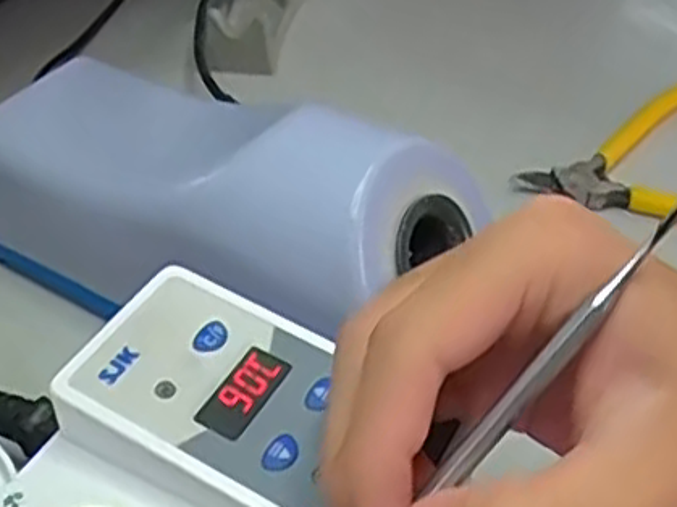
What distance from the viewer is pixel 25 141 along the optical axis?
354 mm

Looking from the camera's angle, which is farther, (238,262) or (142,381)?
(238,262)

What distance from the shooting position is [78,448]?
0.261 meters

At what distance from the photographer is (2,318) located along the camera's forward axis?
37.3cm

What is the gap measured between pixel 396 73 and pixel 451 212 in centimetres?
56.2

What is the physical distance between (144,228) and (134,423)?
94 mm

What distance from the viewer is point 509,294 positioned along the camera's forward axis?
7.63 inches

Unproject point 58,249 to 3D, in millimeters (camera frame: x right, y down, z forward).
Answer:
(-108, -2, 354)

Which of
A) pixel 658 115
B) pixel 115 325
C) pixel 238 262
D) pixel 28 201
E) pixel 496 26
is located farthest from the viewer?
pixel 496 26

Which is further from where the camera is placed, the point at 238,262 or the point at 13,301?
the point at 13,301

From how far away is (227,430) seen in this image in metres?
0.250

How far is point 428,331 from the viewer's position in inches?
7.48

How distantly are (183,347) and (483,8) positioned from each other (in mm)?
577

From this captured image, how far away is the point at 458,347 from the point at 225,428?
85mm

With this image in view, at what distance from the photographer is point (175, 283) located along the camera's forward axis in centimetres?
28.5

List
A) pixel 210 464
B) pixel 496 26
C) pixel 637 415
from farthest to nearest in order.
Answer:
pixel 496 26
pixel 210 464
pixel 637 415

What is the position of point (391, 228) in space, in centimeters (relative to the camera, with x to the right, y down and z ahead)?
(1.7, -0.8, 29.0)

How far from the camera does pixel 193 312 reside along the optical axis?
278mm

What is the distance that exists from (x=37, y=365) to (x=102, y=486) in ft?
0.390

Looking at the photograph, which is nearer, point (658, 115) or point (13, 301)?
point (13, 301)

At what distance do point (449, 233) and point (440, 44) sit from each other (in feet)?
1.740

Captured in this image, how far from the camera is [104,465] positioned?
256 millimetres

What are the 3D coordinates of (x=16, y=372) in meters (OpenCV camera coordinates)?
(-0.125, 0.046, 0.356)
